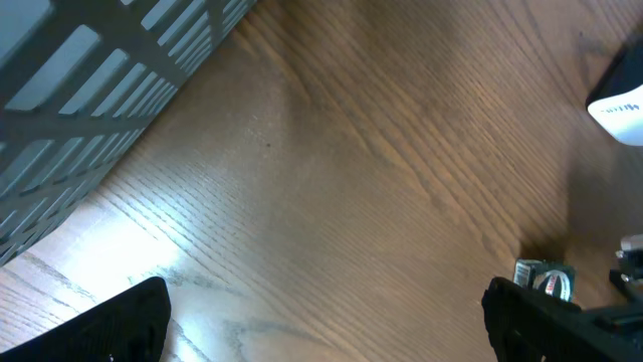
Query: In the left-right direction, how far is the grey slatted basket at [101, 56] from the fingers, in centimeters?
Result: Should be 7.5 cm to the left.
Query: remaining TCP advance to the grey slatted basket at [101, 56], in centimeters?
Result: Estimated 4.7 cm.
